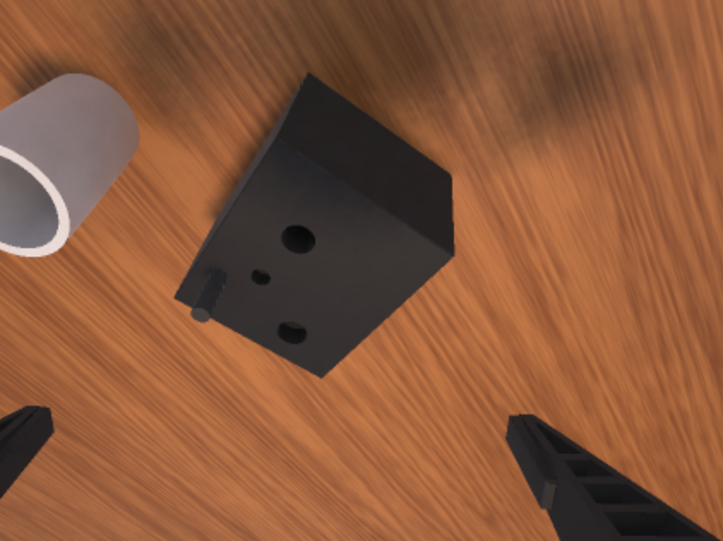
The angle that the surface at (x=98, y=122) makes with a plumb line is 2 degrees.
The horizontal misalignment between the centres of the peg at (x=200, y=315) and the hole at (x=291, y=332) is 3.8 cm.
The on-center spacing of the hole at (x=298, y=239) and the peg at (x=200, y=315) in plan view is 3.7 cm.
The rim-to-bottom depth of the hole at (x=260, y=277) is 0.7 cm.
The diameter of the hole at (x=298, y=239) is 1.2 cm.
